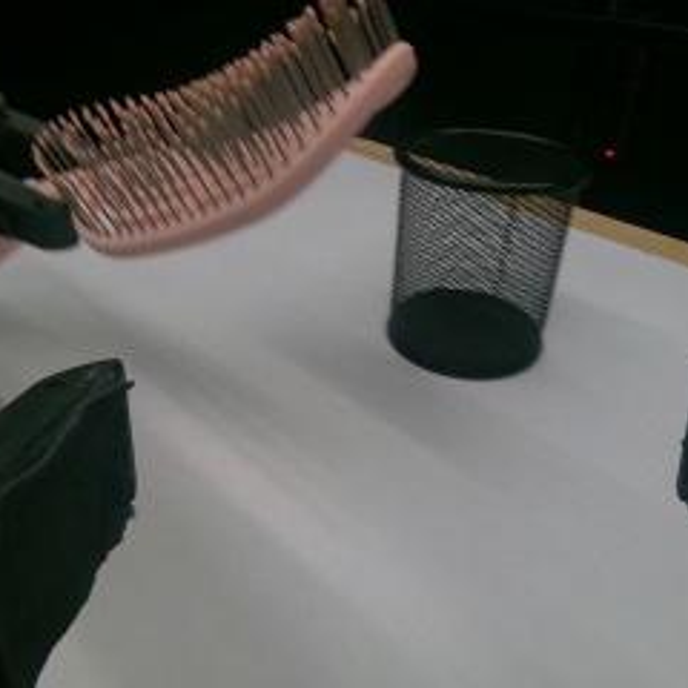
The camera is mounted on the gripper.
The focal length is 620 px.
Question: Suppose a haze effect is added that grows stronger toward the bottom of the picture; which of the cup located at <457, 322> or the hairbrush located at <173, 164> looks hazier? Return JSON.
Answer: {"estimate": "the cup"}

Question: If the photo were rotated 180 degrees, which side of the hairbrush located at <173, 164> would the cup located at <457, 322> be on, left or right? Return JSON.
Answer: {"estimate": "left"}

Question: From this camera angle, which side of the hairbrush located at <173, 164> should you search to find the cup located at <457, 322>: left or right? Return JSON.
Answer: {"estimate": "right"}

